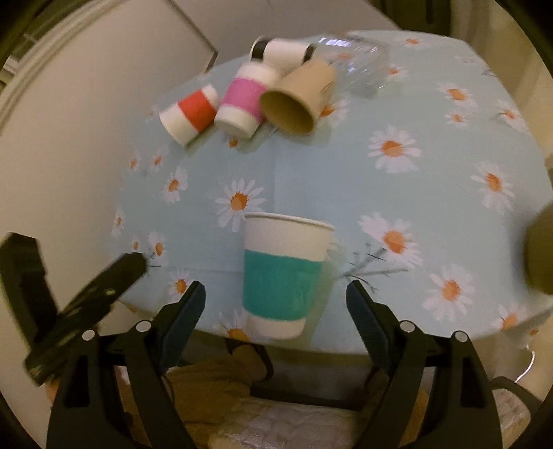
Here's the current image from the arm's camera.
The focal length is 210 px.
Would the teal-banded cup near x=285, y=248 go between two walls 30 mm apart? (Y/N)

N

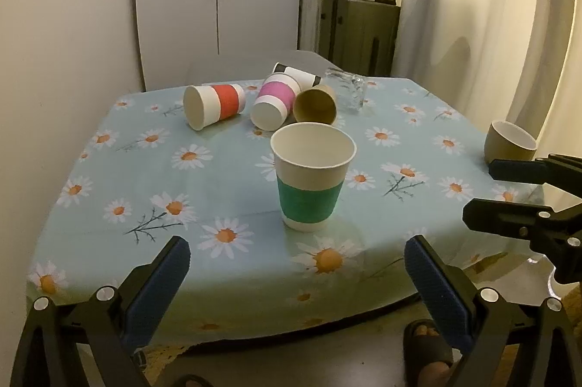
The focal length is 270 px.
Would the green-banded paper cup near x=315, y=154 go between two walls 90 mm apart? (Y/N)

Y

